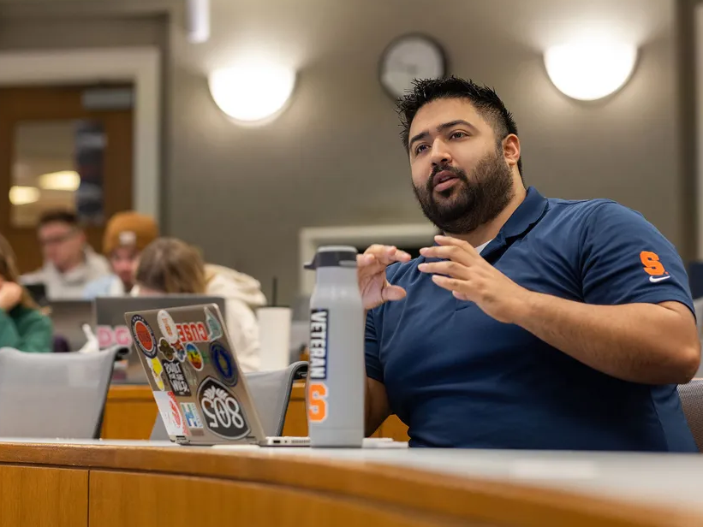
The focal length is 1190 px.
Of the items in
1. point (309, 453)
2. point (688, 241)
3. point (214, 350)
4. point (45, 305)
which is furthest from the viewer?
point (688, 241)

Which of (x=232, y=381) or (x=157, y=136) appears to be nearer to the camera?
(x=232, y=381)

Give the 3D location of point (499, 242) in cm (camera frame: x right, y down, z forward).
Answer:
(24, -3, 193)

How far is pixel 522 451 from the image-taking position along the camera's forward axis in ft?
4.01

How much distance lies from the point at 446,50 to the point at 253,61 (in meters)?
1.13

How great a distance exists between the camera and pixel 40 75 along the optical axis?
7.15m

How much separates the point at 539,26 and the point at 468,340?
4865mm

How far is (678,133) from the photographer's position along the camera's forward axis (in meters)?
6.18

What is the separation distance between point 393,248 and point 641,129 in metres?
4.84

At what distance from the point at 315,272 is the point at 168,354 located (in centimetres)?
29

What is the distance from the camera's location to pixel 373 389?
192 cm

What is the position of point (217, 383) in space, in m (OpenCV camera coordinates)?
(-0.18, 0.16, 1.62)

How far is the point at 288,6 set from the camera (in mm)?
6821

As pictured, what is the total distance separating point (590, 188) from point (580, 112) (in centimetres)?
41

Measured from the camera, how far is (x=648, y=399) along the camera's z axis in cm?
172

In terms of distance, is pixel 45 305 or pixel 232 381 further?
pixel 45 305

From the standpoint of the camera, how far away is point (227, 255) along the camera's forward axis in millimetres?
6861

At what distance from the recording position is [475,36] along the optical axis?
21.4 ft

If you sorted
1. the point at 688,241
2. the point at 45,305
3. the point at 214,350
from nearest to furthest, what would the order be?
the point at 214,350
the point at 45,305
the point at 688,241

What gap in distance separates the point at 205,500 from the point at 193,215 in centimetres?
557

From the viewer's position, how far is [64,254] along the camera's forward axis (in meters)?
6.27

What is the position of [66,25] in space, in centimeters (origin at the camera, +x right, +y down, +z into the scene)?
(-172, -144, 715)

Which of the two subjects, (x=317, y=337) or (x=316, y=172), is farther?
(x=316, y=172)
